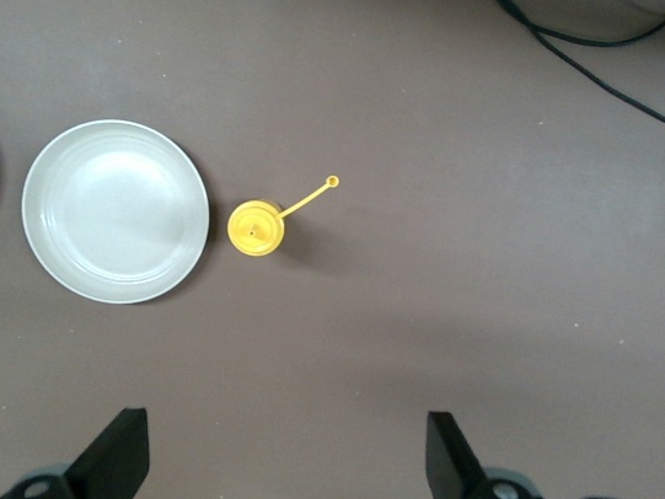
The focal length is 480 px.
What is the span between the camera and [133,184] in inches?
20.61

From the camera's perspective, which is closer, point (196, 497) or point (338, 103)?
point (338, 103)

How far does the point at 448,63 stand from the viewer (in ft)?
1.773

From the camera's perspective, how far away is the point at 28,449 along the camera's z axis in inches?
21.98

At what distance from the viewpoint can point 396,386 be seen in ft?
1.914

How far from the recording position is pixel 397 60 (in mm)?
536

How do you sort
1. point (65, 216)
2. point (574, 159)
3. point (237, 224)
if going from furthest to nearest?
point (574, 159) > point (65, 216) > point (237, 224)

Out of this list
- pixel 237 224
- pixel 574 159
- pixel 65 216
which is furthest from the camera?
pixel 574 159

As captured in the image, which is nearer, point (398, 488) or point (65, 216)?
point (65, 216)

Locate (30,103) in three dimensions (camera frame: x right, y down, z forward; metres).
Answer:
(-0.332, -0.160, 0.511)

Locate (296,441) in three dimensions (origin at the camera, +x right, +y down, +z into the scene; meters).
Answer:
(-0.044, 0.237, 0.583)

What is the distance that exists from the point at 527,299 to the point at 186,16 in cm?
51.2

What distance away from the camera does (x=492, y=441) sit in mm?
603

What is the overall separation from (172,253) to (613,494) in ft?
2.105

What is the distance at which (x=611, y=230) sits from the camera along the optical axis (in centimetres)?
58.1

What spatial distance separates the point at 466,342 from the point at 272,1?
1.486ft

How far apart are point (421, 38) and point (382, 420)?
1.489ft

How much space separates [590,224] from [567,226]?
2.9cm

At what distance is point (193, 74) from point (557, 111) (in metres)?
0.419

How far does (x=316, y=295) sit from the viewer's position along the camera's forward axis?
56.1 centimetres

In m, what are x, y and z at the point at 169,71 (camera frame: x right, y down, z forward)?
(-0.180, -0.196, 0.518)

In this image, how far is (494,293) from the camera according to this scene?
22.76 inches

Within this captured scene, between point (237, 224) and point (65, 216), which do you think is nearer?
point (237, 224)
